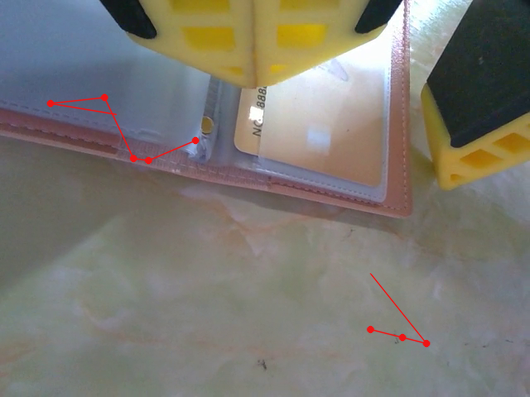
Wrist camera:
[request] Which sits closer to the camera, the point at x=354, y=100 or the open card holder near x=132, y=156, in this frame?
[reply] The open card holder near x=132, y=156
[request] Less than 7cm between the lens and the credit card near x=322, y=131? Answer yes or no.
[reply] No
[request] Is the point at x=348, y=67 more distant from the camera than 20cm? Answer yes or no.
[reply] No
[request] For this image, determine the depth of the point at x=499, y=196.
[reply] ~15.6cm
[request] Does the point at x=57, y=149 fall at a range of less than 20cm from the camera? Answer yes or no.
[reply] Yes
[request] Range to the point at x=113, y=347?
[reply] ~8.1cm
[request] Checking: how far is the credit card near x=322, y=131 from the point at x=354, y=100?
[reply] ~2.2cm
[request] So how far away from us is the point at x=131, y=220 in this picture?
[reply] ~8.7cm
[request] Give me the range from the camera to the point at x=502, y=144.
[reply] ~10.0cm
